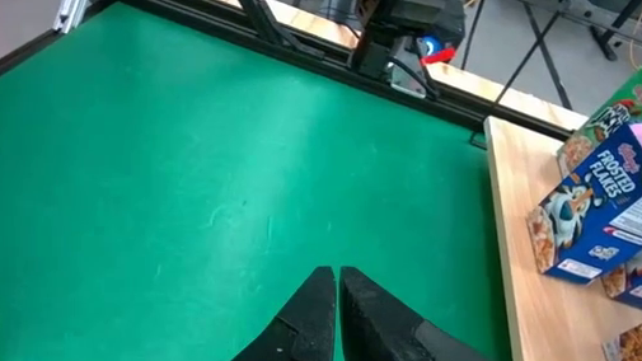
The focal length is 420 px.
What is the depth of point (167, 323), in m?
0.295
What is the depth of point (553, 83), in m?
2.840
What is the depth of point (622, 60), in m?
3.483
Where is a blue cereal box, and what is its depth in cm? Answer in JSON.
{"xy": [600, 216], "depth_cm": 31.1}
